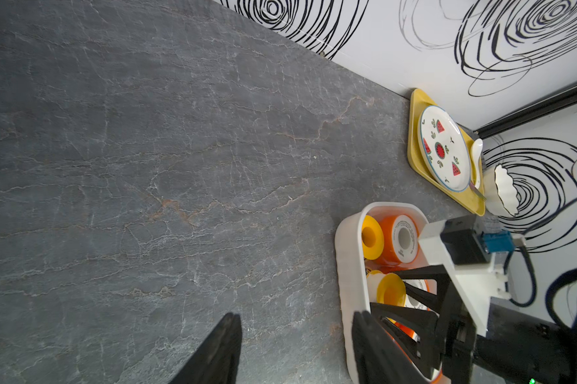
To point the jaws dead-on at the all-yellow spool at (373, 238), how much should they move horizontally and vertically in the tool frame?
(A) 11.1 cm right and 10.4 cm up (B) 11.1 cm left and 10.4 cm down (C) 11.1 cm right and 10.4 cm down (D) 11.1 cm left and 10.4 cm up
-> (C)
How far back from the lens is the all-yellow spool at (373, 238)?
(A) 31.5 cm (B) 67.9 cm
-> (A)
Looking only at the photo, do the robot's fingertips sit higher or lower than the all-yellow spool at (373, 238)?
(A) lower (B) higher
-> (A)
